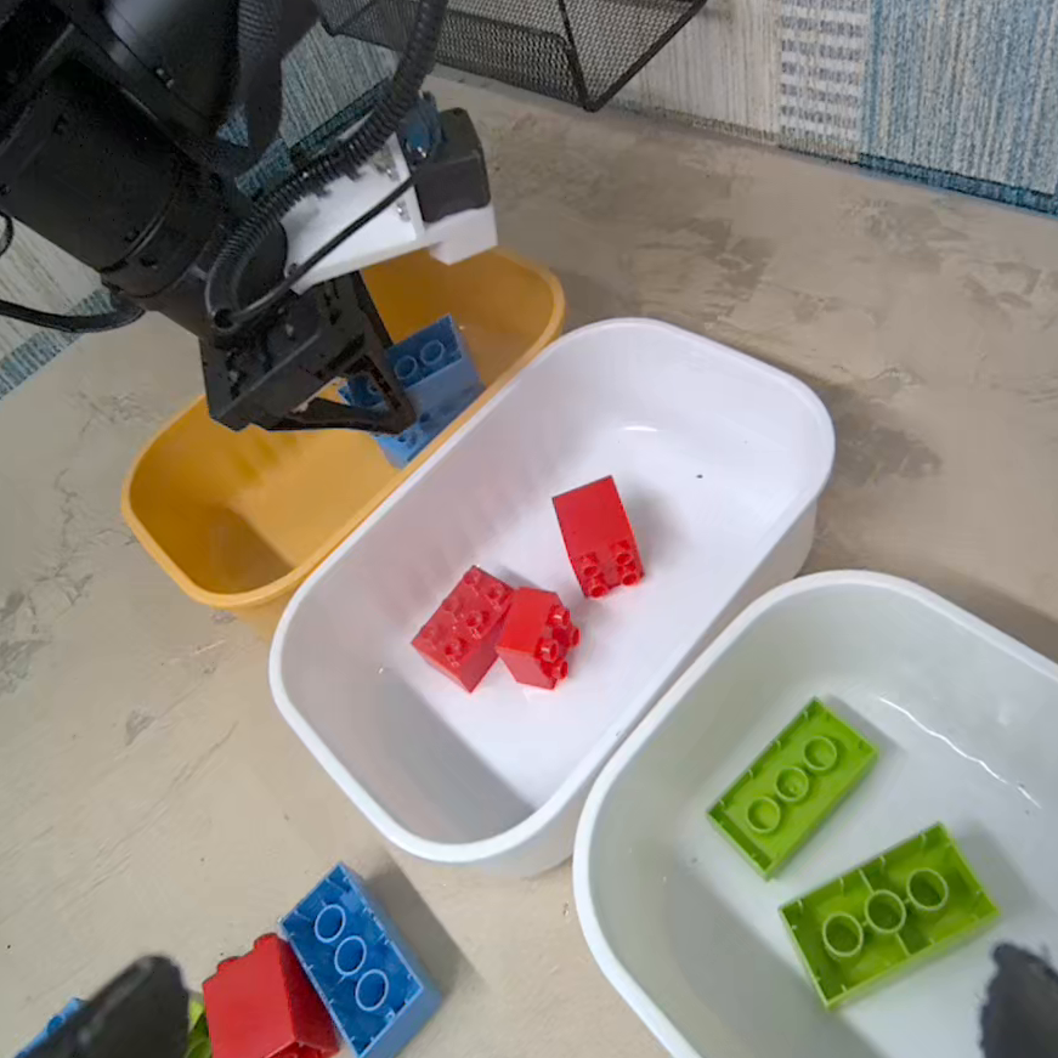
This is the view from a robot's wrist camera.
Operator: Going straight to the lime green studded plastic brick seen at column 909, row 903 from the red lego seen at column 261, row 1008, does the wrist move toward the image's left or right side?
Robot: right
Operator: When the lime green studded plastic brick seen at column 909, row 903 is dragged toward the photo's centre, which side of it trails, left or right?
Robot: right
